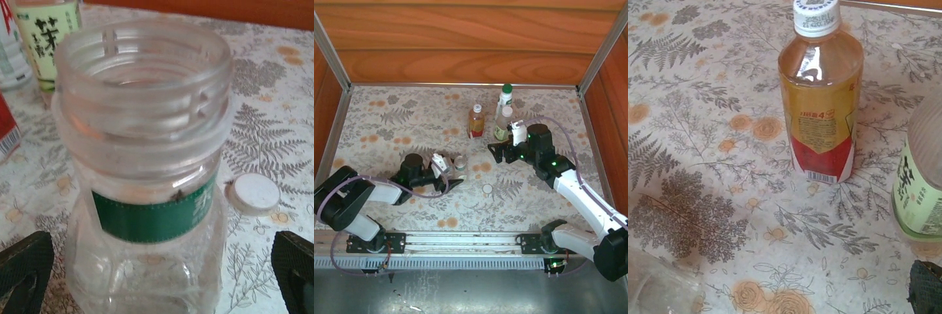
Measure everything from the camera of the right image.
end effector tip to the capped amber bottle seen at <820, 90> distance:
15.9 centimeters
